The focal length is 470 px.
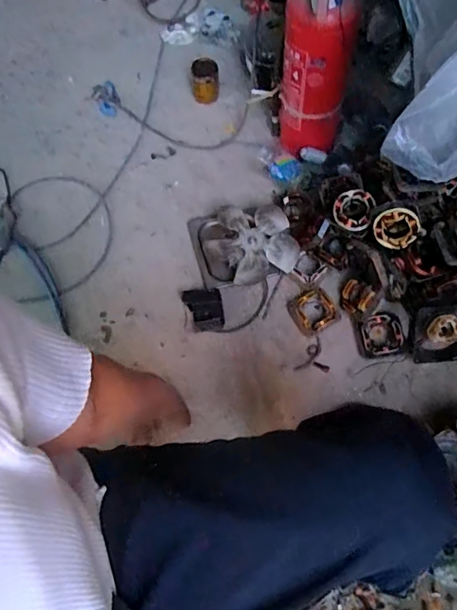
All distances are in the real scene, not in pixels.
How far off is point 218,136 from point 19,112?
1.888 ft

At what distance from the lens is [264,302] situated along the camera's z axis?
37.76 inches

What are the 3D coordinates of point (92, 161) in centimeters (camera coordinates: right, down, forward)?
(-32.0, -34.1, 110.8)

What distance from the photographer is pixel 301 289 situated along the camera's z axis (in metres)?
0.950

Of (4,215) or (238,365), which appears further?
(4,215)

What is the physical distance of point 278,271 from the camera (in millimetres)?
956

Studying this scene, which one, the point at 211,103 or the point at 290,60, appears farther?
the point at 211,103

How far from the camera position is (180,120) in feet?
3.813

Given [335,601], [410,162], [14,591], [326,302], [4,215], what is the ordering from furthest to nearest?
[4,215] > [326,302] > [335,601] > [410,162] > [14,591]

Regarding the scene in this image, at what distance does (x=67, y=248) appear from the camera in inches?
40.17

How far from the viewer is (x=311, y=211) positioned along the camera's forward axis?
1021mm

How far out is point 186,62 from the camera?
1247 mm

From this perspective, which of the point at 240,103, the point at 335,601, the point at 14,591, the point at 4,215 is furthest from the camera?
the point at 240,103

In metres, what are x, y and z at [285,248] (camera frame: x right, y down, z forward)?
(0.113, -0.114, 0.930)

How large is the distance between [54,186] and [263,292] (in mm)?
547

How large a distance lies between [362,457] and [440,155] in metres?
0.335

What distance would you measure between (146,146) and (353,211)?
0.521 metres

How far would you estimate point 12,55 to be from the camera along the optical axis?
1.307 meters

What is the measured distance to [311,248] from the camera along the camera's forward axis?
92.3cm

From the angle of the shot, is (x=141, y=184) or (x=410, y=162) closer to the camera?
(x=410, y=162)

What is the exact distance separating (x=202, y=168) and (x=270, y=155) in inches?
6.50

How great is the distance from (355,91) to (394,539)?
1.095 metres

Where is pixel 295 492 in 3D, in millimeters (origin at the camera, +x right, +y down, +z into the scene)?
(58, 159, 415)
